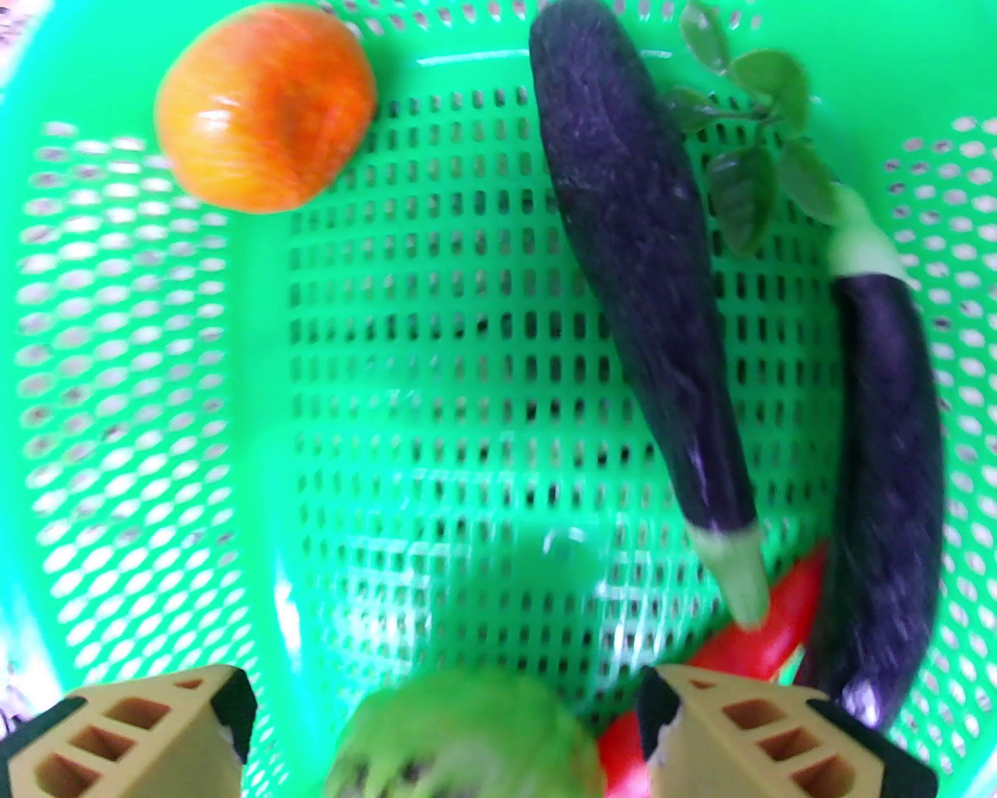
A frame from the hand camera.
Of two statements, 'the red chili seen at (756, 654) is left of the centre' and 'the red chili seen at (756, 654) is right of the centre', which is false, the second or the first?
the first
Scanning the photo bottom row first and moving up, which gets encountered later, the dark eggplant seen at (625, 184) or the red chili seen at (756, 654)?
the dark eggplant
